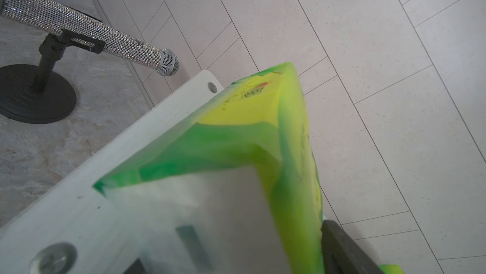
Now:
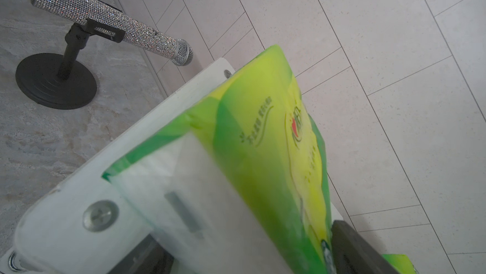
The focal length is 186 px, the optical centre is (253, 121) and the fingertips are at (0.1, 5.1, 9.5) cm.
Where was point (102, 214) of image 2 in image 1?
[55, 260]
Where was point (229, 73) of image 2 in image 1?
[213, 86]
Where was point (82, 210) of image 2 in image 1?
[29, 258]
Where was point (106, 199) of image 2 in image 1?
[62, 241]
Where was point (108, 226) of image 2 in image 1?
out of view
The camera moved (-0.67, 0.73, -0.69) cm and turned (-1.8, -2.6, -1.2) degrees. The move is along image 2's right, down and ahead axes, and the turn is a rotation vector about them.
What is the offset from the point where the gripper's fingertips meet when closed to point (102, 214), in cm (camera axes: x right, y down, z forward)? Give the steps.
Same point in image 1: (55, 260)
Lens distortion: small
Without the rotation = (55, 260) rotated by (1.8, 2.6, 1.2) degrees = (74, 241)
Shift in x = 74 - 102 = -28 px
Pixels from centre = 74 - 253 = -179 px
Depth = (focal length · move right - pixels from centre · move ahead) / shift = (186 · (-0.67) - (-179) · (-0.69)) / (-28) = (-124.62 - 123.51) / (-28) = -248.13 / (-28) = 8.9 cm
Right of the camera ≈ -7.2 cm
Down from the camera ≈ 4.1 cm
Offset = (right, down, depth) - fingertips = (-7.2, 4.1, 8.9) - (0.1, 5.1, 9.5) = (-7.3, -1.0, -0.6) cm
Would closing now pinch that exact spot? no
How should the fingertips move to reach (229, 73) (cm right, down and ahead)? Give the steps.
Same point in image 1: (213, 86)
Lens distortion: small
Without the rotation = (213, 86) rotated by (1.8, 2.6, 1.2) degrees = (222, 79)
Shift in x = 222 - 229 = -7 px, too small to triangulate
Estimated depth ≈ 21.0 cm
Right of the camera ≈ -2.7 cm
Down from the camera ≈ -5.0 cm
Offset = (right, down, depth) - fingertips = (-2.7, -5.0, 21.0) - (0.1, 5.1, 9.5) = (-2.8, -10.1, 11.5) cm
Would closing now pinch that exact spot? no
